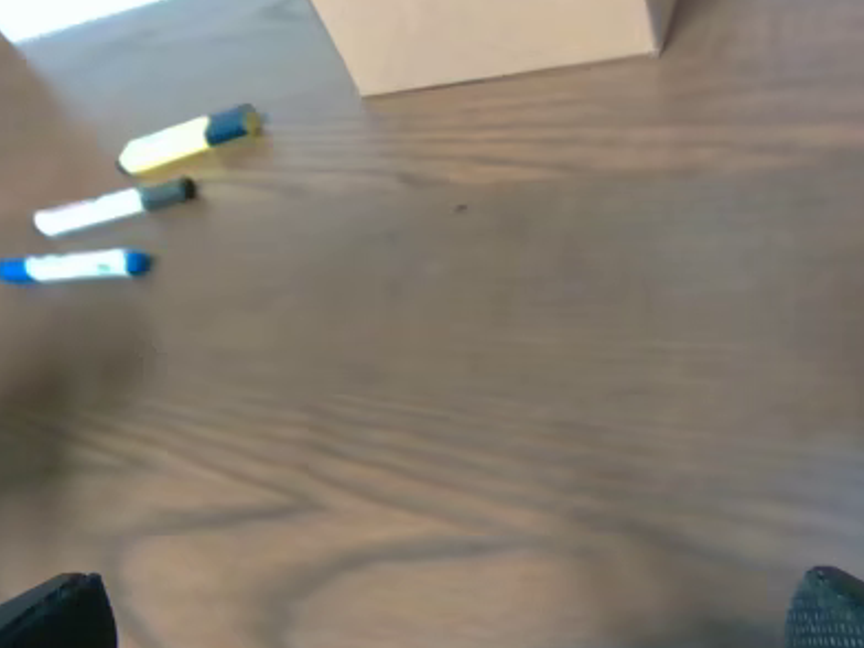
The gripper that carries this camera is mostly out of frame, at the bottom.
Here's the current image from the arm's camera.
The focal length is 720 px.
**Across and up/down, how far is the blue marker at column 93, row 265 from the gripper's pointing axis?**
You'd move 0.216 metres to the left and 0.054 metres down.

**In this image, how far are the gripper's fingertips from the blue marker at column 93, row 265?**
I estimate 0.413 metres.

